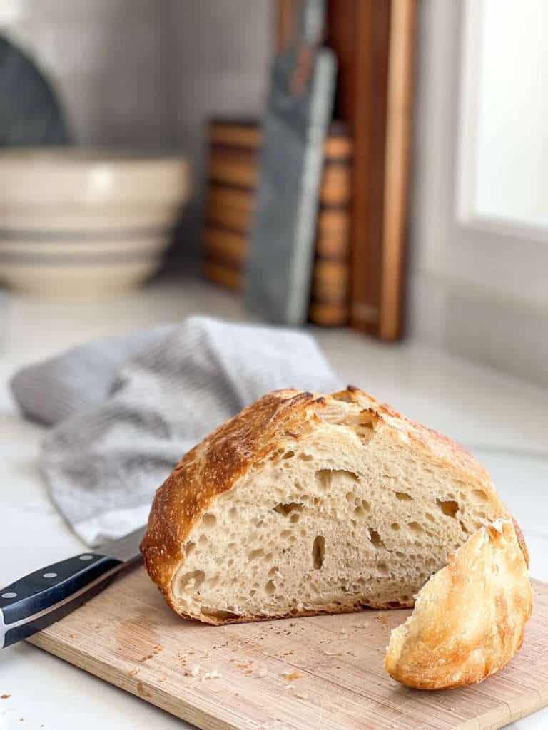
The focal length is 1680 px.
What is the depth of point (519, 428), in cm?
133.6
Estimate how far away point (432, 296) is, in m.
1.634
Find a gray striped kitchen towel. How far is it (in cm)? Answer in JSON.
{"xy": [151, 407], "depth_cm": 122.7}
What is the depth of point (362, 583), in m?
0.970
